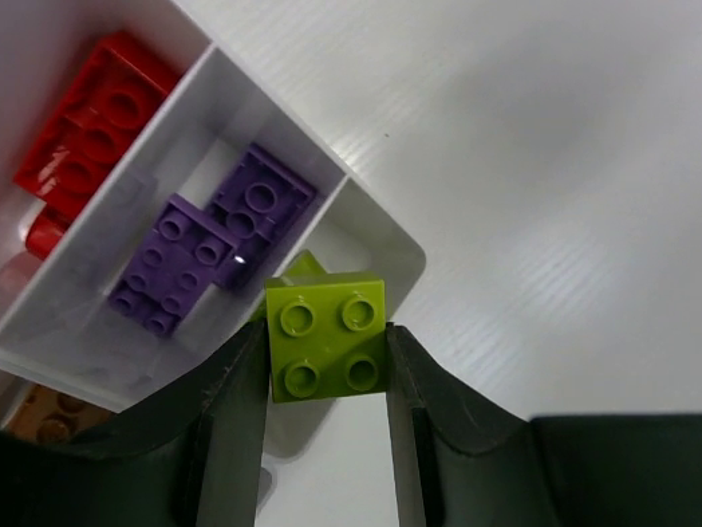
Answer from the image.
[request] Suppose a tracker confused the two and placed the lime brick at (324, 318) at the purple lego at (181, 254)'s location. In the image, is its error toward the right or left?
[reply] left
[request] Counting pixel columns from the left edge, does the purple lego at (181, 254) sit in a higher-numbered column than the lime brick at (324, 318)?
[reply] no
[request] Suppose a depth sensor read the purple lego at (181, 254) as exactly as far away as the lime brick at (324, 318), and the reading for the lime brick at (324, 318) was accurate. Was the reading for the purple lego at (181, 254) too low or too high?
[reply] too low
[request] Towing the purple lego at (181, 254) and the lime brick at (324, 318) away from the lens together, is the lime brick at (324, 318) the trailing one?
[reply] yes
